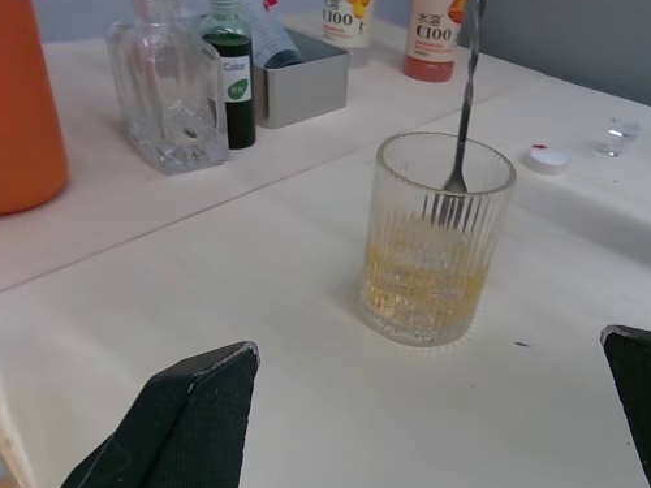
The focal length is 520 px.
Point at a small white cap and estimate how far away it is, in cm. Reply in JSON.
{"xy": [544, 160], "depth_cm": 46.7}
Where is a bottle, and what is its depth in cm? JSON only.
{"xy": [438, 14], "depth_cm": 58.9}
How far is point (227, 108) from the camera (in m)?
0.414
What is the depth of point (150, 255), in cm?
32.3
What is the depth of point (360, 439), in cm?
23.4
